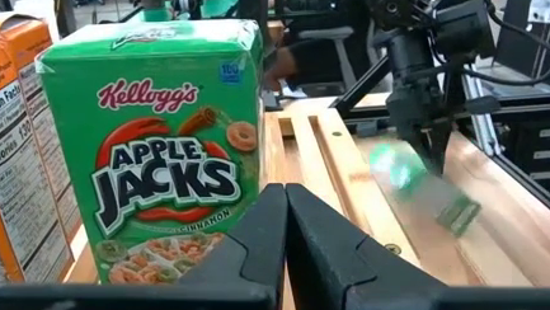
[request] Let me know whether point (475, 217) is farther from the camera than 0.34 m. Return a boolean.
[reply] True
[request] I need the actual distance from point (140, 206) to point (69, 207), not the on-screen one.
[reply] 0.071 m.
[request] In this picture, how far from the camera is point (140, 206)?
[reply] 0.160 m.
